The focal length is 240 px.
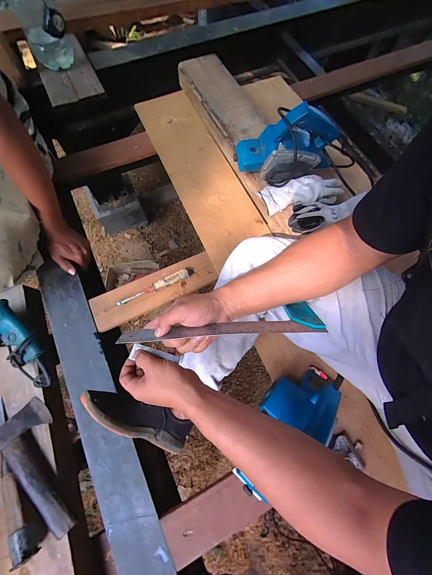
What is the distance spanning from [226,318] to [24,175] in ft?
1.804

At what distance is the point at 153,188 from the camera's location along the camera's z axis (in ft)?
6.367

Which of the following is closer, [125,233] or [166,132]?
[166,132]

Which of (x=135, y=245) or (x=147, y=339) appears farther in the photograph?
(x=135, y=245)

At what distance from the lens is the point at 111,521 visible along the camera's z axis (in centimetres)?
48.0

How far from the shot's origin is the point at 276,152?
0.594m

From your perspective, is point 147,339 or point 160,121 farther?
point 160,121

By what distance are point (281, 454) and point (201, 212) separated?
0.596 metres

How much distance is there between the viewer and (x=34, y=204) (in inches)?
22.31

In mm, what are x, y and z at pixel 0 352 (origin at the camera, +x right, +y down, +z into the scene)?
(-549, 167, 609)

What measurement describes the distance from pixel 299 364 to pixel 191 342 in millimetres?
334

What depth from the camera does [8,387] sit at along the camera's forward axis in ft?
1.926

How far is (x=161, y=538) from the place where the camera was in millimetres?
465

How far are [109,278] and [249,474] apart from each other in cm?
147.0

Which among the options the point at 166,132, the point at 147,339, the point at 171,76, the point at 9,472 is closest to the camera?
the point at 147,339

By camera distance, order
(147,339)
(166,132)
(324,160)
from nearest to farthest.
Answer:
(147,339) < (324,160) < (166,132)

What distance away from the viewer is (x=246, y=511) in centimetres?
48.7

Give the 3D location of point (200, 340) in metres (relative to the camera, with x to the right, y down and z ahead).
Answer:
(-0.023, 0.079, 0.353)

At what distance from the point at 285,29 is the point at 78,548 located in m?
2.072

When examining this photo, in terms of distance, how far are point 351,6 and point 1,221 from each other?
6.430 ft

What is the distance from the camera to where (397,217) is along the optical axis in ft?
0.857

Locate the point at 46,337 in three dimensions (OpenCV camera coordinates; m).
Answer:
(-0.485, 0.144, 0.685)

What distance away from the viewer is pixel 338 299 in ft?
1.358
